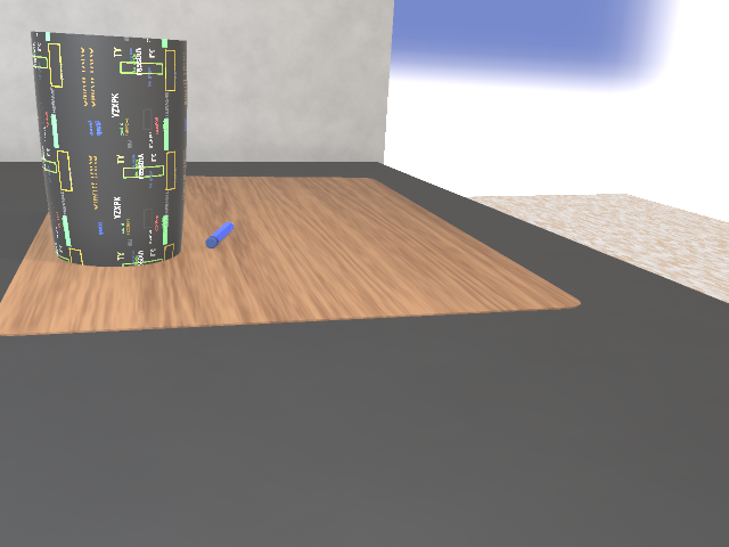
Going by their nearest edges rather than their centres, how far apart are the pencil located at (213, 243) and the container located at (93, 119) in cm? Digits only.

2

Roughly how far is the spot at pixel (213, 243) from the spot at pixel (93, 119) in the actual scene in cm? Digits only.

16

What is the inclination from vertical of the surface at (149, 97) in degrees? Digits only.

1

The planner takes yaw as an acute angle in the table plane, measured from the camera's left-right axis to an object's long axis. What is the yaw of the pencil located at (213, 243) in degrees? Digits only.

86

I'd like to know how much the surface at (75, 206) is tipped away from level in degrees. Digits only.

86

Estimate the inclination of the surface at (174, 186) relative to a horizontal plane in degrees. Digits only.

87

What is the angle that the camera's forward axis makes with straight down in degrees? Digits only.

73

